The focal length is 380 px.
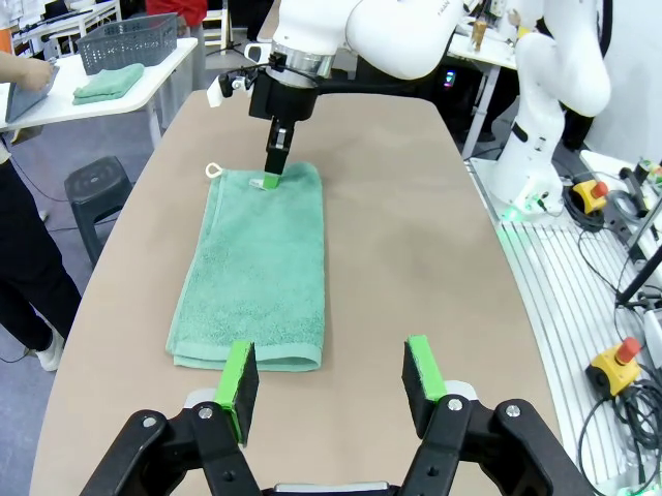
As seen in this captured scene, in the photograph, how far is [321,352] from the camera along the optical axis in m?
0.39

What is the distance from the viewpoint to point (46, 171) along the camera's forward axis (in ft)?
6.69

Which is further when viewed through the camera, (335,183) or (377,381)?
(335,183)

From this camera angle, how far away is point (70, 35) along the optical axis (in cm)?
247.7

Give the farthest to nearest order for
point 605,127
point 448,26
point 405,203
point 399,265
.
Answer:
point 605,127 → point 405,203 → point 399,265 → point 448,26

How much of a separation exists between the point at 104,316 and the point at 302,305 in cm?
25.3

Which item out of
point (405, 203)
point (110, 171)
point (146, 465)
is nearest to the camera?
point (146, 465)

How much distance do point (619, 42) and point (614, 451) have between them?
9.842ft

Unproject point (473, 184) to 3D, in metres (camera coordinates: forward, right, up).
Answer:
(0.645, 0.263, 0.130)

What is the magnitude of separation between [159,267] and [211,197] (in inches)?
5.80

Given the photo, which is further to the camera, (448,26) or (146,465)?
(448,26)

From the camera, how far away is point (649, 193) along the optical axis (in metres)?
0.91

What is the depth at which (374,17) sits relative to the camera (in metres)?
0.38

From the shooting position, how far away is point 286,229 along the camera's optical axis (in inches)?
20.74

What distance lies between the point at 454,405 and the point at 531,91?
2.616 feet

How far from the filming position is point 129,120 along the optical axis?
2.48 metres

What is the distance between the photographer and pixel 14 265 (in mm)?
715

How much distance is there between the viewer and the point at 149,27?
100.8 centimetres

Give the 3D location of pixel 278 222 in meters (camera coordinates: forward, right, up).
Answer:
(0.536, -0.073, 0.047)

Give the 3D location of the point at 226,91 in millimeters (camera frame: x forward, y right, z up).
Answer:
(475, -144, 228)

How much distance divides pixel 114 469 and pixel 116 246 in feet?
1.62

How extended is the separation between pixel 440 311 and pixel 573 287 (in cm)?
44.9

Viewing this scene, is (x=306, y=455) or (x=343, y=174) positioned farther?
(x=343, y=174)
